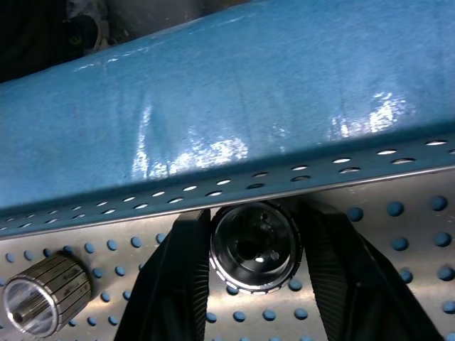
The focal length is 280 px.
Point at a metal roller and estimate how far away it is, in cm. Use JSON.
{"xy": [47, 294], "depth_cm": 13.0}
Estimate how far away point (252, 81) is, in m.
0.12
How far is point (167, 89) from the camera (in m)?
0.13
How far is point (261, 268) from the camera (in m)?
0.10
